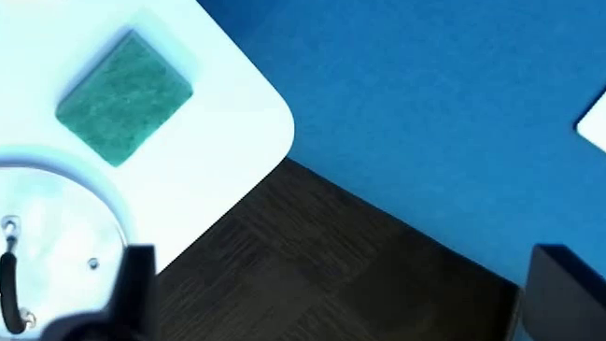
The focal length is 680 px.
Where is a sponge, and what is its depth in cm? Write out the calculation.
Location: (132, 91)
Edges: (84, 140), (163, 59)
Apparent span = sqrt((163 - 84)^2 + (140 - 59)^2) = 113 px
Real span ≈ 8.1 cm
Depth = focal length * real span / apparent span = 680 * 8.1 / 113 = 48.7 cm
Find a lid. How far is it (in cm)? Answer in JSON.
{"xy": [15, 210], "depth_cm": 52.6}
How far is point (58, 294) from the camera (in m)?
0.565
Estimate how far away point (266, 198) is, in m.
1.222
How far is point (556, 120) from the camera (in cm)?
75.7
